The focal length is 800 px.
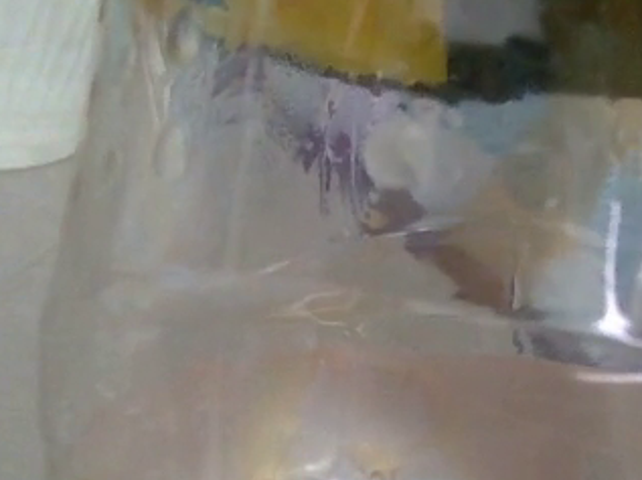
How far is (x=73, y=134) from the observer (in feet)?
1.683

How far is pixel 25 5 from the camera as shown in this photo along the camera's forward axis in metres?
0.416

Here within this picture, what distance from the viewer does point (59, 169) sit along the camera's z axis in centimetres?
51.9

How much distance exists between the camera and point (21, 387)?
39.6 cm
